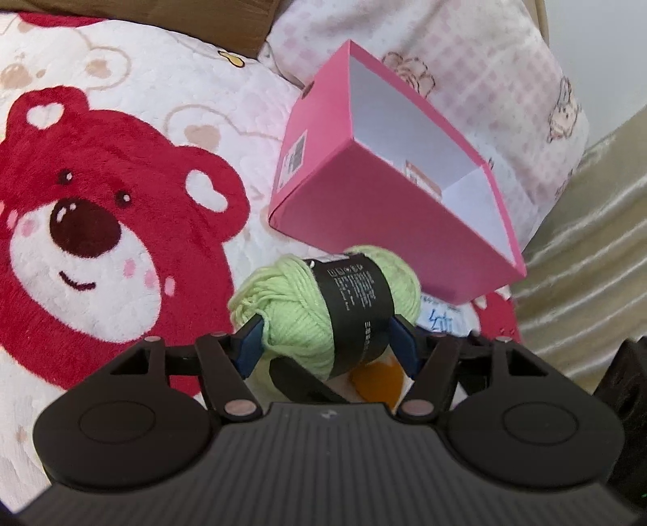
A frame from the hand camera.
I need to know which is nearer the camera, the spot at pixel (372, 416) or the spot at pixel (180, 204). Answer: the spot at pixel (372, 416)
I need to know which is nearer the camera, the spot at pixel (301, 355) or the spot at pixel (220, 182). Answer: the spot at pixel (301, 355)
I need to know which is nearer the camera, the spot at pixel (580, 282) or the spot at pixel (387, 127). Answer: the spot at pixel (387, 127)
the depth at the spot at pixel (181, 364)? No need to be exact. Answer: 8 centimetres
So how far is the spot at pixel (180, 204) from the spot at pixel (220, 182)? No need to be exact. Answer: 4 centimetres
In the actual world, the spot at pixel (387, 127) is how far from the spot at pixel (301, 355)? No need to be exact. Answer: 33 centimetres
